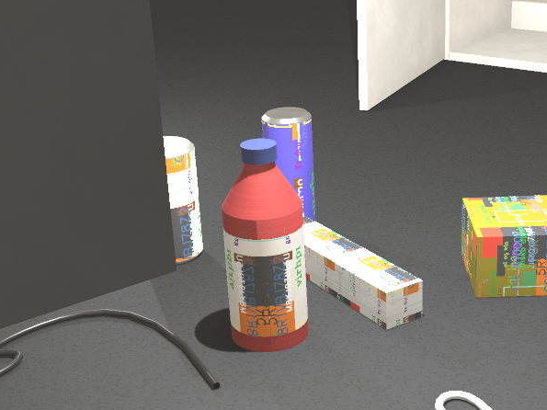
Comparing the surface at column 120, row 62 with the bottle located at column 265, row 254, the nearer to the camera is the surface at column 120, row 62.
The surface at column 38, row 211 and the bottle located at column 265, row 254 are 9.8 inches apart.
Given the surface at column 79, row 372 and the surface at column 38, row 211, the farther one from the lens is the surface at column 79, row 372.
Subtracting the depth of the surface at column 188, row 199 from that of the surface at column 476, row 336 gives -6.1 inches.
